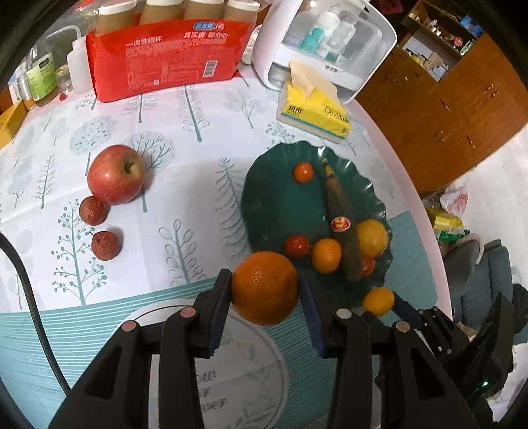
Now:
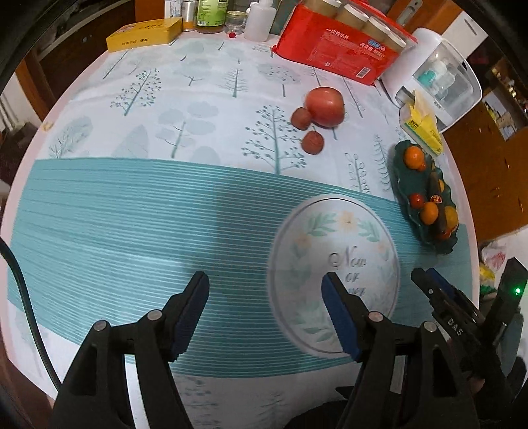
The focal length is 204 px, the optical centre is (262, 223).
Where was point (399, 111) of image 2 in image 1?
[278, 96]
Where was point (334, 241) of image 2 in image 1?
hidden
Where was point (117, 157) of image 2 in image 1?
out of view
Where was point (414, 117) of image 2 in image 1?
[293, 100]
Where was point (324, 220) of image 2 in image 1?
hidden
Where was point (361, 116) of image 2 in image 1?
[199, 140]
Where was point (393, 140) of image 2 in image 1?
[259, 151]
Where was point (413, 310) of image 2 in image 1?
[326, 384]
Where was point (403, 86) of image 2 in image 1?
[273, 62]
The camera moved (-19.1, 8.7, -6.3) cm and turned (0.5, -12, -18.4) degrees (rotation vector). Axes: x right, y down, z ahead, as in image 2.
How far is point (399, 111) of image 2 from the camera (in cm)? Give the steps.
Same point in image 1: (278, 96)
Lens distortion: too large to triangulate
Estimated depth ~ 40.6 cm
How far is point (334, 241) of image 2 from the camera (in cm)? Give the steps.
Same point in image 1: hidden, so can't triangulate
Estimated depth ~ 23.1 cm
